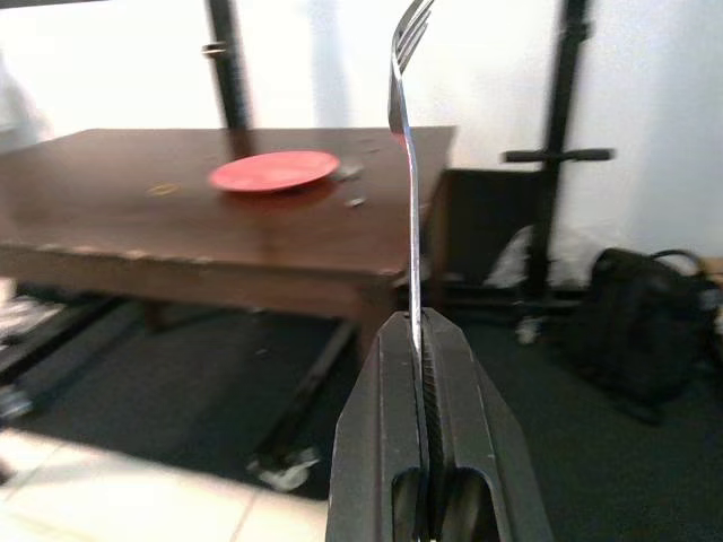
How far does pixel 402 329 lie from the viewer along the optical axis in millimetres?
94

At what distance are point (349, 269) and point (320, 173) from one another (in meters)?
0.34

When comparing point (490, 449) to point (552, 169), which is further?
point (552, 169)

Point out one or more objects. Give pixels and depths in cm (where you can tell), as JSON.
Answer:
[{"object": "black stand", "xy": [560, 153], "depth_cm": 105.0}, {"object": "fork", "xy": [414, 215]}]

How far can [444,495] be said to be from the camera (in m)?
0.07

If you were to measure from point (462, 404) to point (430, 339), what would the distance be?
0.02 m

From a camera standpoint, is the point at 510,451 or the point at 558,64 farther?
the point at 558,64

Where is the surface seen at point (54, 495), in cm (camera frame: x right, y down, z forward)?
(-67.5, 50.8, 100.1)

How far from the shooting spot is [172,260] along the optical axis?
21.38 inches

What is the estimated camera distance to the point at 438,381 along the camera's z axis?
0.08 m

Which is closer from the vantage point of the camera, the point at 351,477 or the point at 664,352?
the point at 351,477

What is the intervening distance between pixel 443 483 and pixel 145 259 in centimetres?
56.1

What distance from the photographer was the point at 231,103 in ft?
3.69

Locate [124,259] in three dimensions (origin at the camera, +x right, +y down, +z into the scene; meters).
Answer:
(-0.293, -0.007, 0.564)

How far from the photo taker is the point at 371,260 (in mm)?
483

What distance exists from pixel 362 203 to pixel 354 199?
2.6 centimetres

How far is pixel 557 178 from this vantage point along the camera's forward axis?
110.1 cm

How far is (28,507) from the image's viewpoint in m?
0.98
